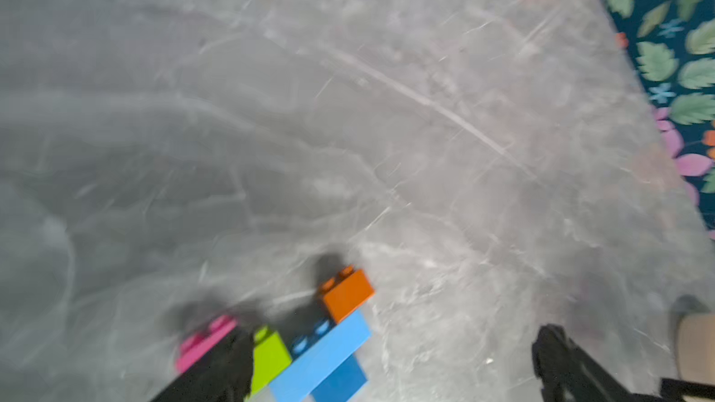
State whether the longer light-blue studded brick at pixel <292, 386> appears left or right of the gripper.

left

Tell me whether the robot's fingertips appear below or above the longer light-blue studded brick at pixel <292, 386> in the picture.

above

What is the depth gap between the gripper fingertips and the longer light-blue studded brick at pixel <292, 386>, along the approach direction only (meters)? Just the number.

0.044

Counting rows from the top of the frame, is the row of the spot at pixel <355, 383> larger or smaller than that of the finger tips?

larger

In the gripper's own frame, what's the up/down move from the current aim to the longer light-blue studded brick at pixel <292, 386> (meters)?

down: 0.102

